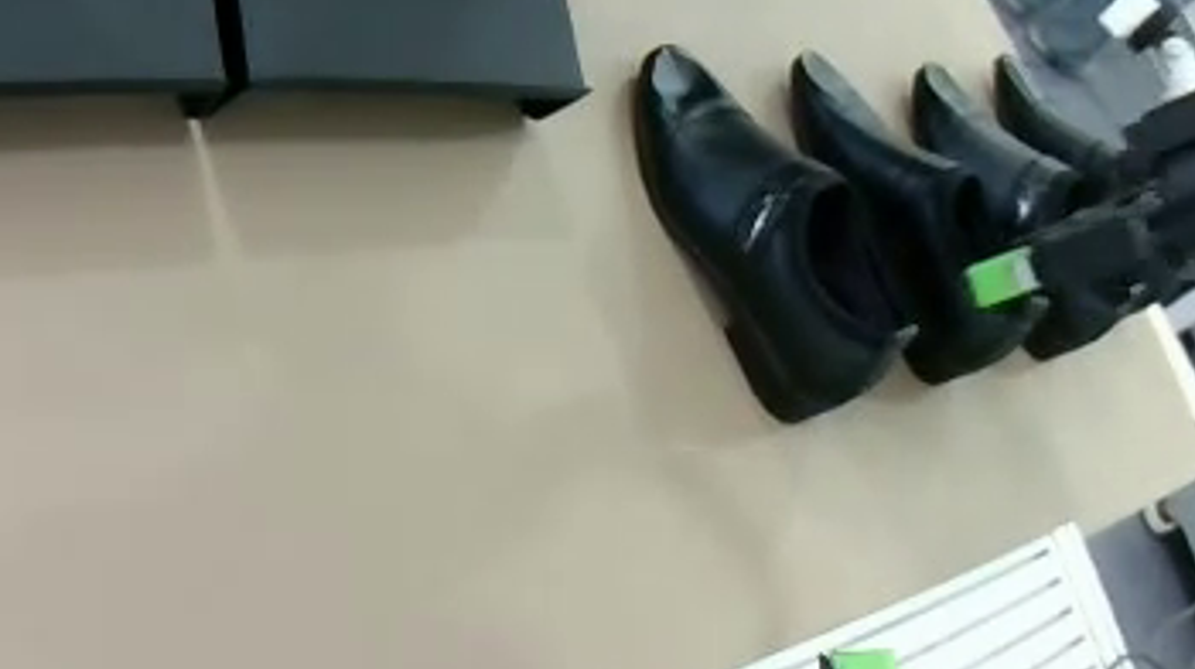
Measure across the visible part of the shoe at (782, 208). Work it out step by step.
True size ≈ 10.6 cm
Edges: (689, 260), (839, 177)
Size in the image = √((839 - 689)² + (260 - 177)²) = 171 px
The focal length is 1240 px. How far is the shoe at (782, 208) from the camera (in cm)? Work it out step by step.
Distance = focal length · true size / size in the image = 1240 · 10.6 / 171 = 76.9 cm
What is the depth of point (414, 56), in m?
0.65
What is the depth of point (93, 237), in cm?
58.3
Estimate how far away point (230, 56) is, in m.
0.61
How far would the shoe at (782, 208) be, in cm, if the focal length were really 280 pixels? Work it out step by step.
Distance = focal length · true size / size in the image = 280 · 10.6 / 171 = 17.4 cm
